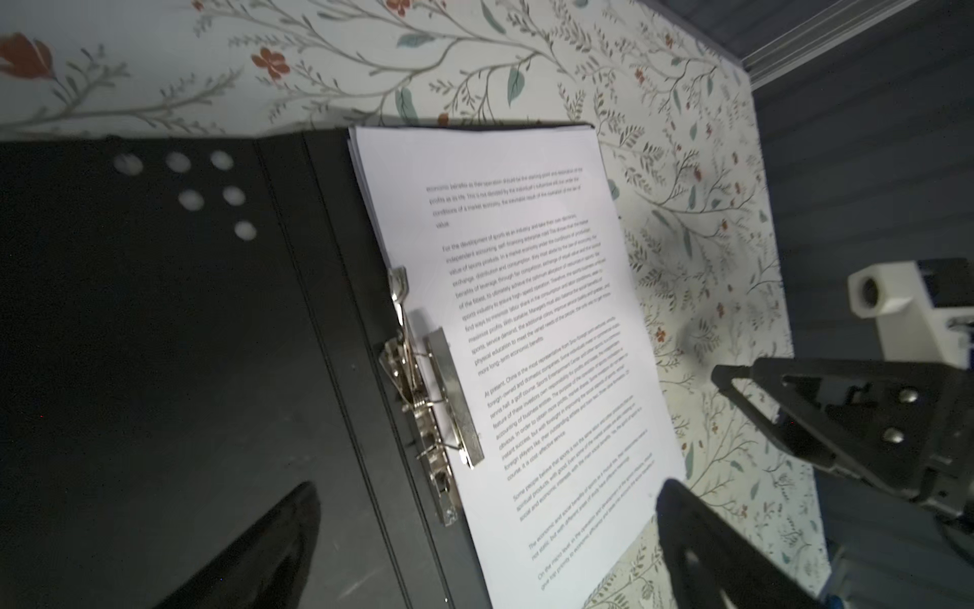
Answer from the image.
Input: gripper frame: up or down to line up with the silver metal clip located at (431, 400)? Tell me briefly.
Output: Go down.
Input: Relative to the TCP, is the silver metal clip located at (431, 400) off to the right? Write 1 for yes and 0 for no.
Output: 0
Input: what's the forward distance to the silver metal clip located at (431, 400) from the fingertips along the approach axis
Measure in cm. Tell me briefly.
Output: Approx. 8.6 centimeters.
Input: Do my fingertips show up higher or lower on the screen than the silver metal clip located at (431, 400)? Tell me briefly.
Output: The fingertips are lower in the 2D image.
